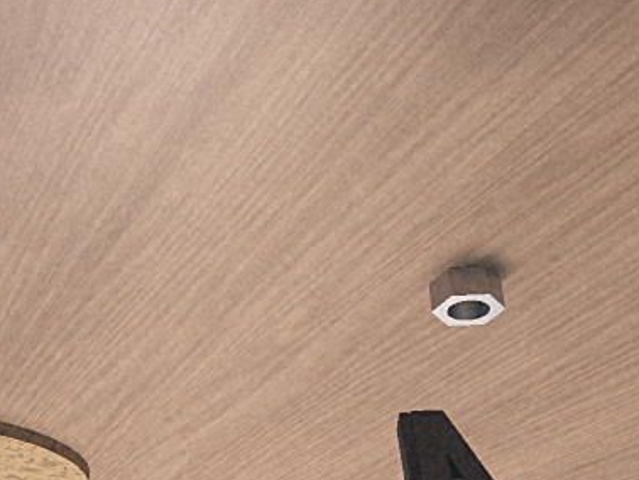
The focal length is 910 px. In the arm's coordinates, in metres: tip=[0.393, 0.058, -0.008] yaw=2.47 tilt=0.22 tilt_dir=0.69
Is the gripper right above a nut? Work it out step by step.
Nut: pixel (467, 288)
Going straight down, the gripper lands at: (148, 150)
Gap right in the picture ≈ 0.060 m
Gap up in the picture ≈ -0.038 m
Picture right, in the arm's axes = (cos(yaw), sin(yaw)) = (cos(2.47), sin(2.47)) = (-0.783, 0.622)
Picture up, in the arm's axes = (-sin(yaw), cos(yaw)) = (-0.622, -0.783)
Move = gap right × picture right + gap up × picture up = 0.060 × (-0.783, 0.622) + (-0.038) × (-0.622, -0.783) = (-0.023, 0.067) m
New position = tip + move = (0.393, 0.058) + (-0.023, 0.067) = (0.370, 0.125) m
Distance to move = √((-0.023)² + 0.067²) = 0.071 m
Lined up (within 0.02 m)? 0.071 ≥ 0.02, so no
